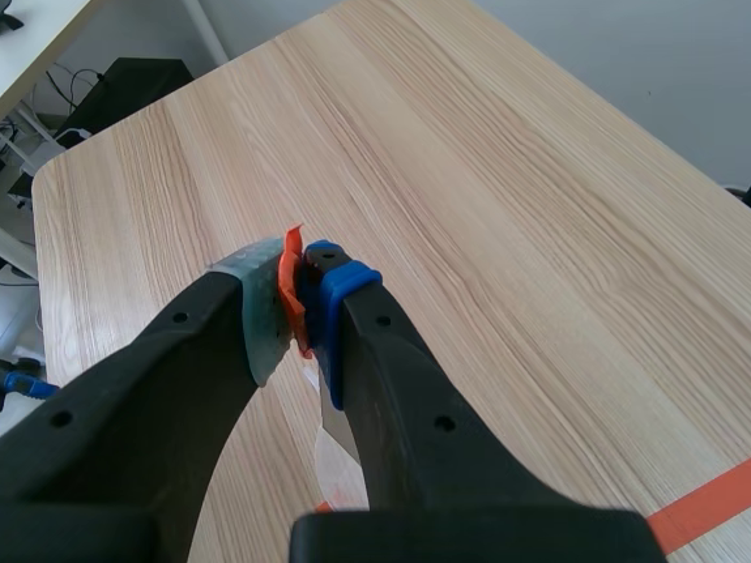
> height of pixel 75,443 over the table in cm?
34.2 cm
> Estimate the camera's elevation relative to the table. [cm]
39.5 cm
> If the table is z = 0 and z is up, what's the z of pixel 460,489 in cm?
33.1 cm
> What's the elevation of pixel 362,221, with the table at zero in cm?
0.0 cm
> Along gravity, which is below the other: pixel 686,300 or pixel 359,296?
pixel 686,300
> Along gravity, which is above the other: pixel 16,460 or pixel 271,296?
pixel 16,460
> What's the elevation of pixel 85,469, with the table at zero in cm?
34.0 cm
